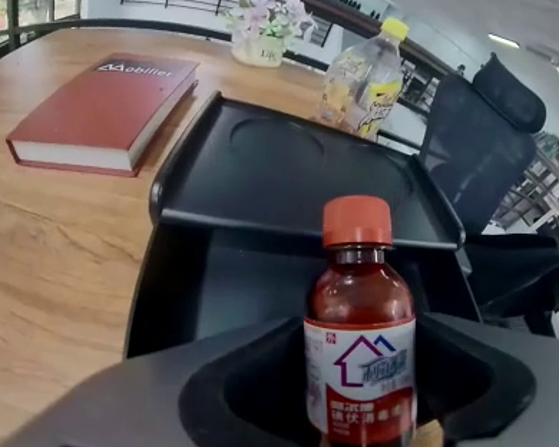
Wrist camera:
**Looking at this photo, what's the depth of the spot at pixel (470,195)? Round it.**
56 cm.

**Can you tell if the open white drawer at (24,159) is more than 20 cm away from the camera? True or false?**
I don't see the open white drawer anywhere in the frame.

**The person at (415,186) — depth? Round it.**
There isn't a person in this view.

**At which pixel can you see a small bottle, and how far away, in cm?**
(360,335), 7 cm

